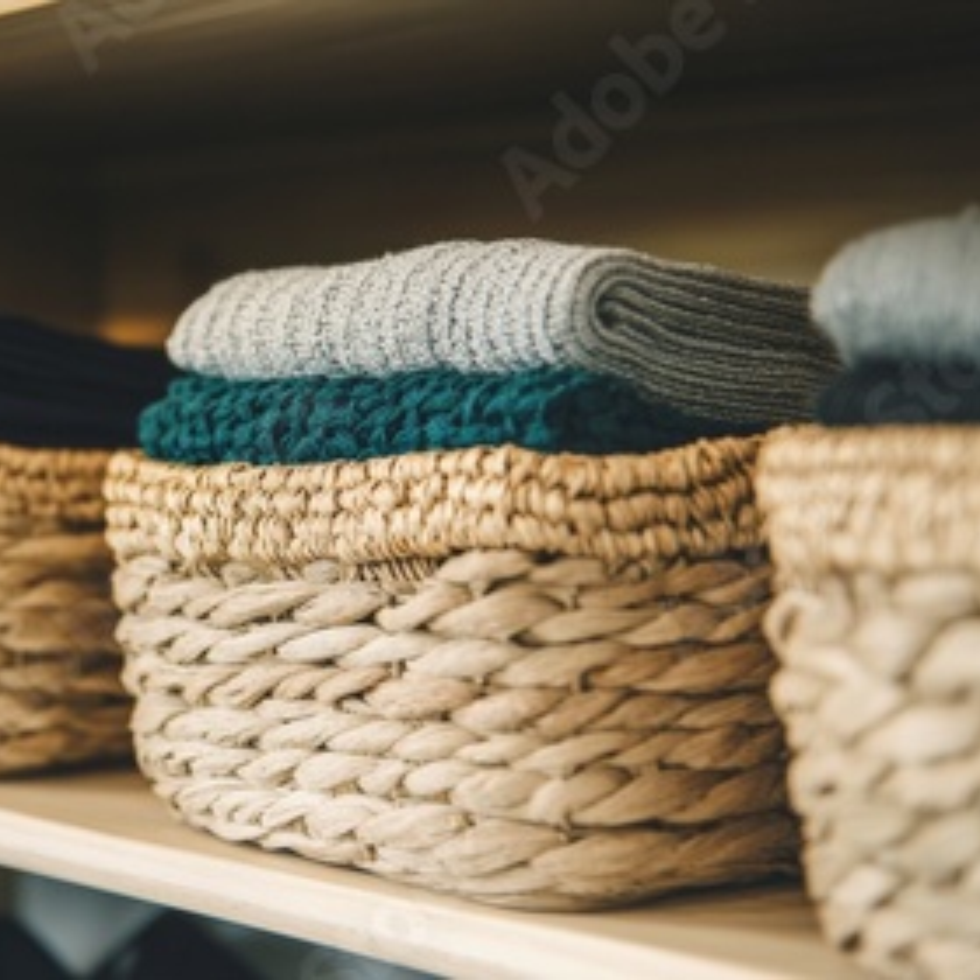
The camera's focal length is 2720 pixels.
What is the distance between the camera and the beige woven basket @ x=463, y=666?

Around 1.17 meters.

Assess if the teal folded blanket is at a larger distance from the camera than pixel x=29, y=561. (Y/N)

N.

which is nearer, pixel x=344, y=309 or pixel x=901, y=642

Pixel x=901, y=642 sits closer.

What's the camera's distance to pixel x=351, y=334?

I'd estimate 1.26 meters.

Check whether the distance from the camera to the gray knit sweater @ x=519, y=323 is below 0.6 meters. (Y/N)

N.

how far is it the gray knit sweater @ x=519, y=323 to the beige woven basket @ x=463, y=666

About 0.15 meters apart.

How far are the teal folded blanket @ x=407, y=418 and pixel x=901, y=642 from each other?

I'd say 0.27 meters.

